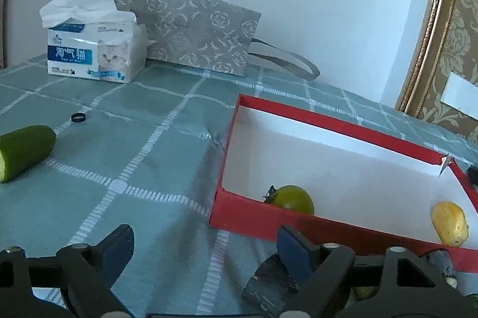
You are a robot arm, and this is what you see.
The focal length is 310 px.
Operator: Measure the yellow fruit near (449, 224) to the round green tomato near (293, 198), straight line. Roughly is fine.
Robot: Best guess: 8 inches.
Operator: Give the depth of the round green tomato relative to the camera. Roughly is fine.
Robot: The round green tomato sits about 8 inches away.
Operator: Could you estimate how far the yellow fruit is from the camera? Roughly is fine.
Robot: Estimated at 9 inches.
